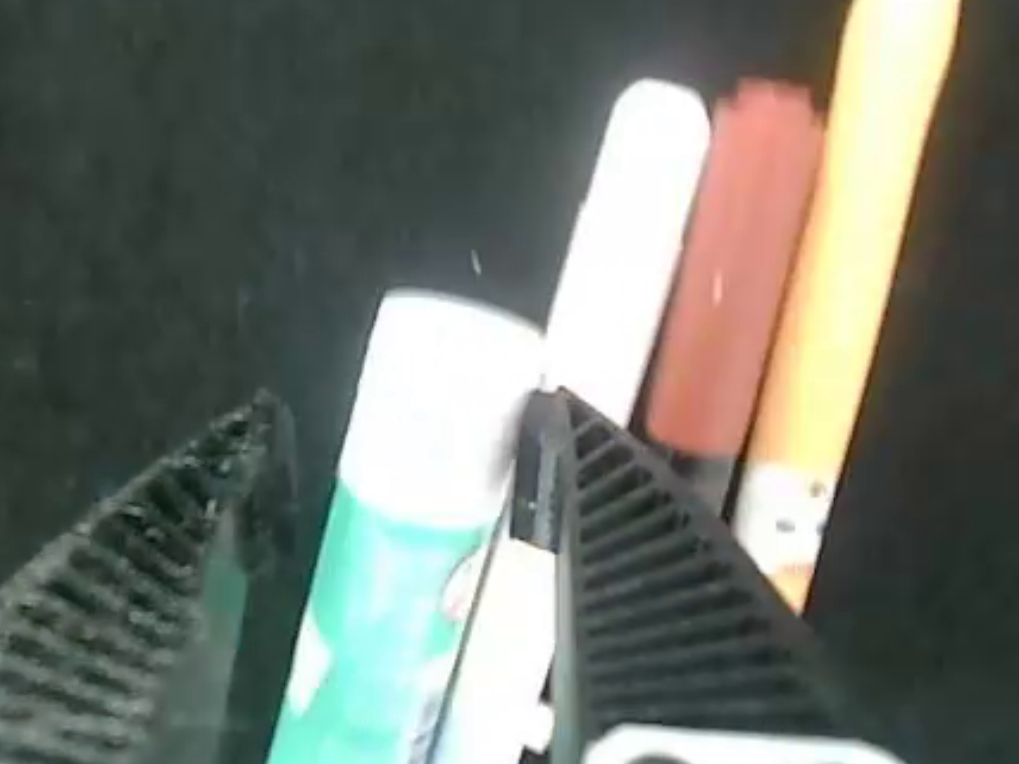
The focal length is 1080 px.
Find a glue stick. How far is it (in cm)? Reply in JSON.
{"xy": [384, 639], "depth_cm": 12.6}
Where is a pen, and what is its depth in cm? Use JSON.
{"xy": [624, 248], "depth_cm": 12.8}
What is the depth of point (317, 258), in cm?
13.4
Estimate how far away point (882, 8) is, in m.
0.121
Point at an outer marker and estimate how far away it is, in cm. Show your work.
Location: (872, 141)
Edges: (806, 217), (902, 242)
Apparent size = √((902 − 806)² + (242 − 217)²) = 99 px
True size ≈ 1.2 cm
Depth = focal length × true size / apparent size = 1080 × 1.2 / 99 = 13.1 cm
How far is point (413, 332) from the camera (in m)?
0.126
